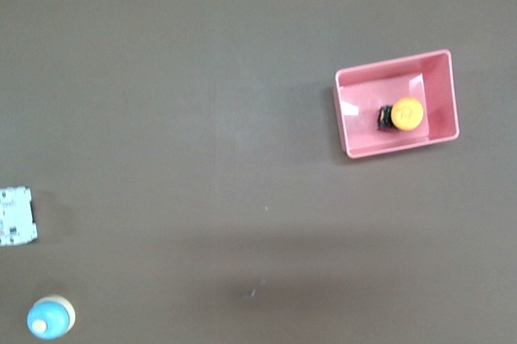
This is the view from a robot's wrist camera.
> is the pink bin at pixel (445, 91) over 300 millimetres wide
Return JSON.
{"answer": false}
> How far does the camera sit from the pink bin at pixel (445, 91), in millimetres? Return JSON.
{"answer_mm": 483}
